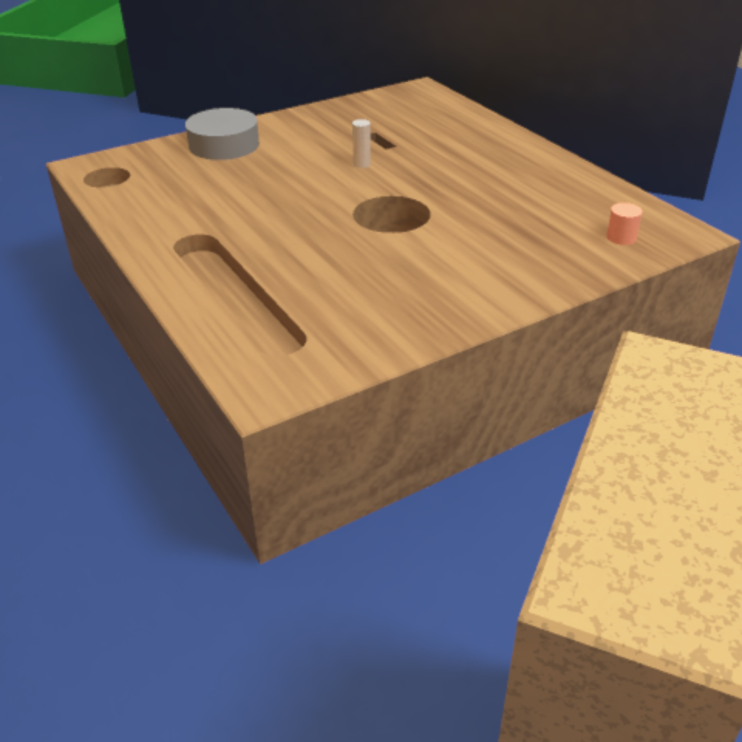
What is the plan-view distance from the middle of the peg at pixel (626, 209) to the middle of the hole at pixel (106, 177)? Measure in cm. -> 16.1
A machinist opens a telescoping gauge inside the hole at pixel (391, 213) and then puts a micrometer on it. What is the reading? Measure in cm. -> 2.3
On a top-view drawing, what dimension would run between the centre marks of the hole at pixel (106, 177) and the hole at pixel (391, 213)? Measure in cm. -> 9.5
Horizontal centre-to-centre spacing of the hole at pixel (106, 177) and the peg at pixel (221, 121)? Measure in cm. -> 4.2
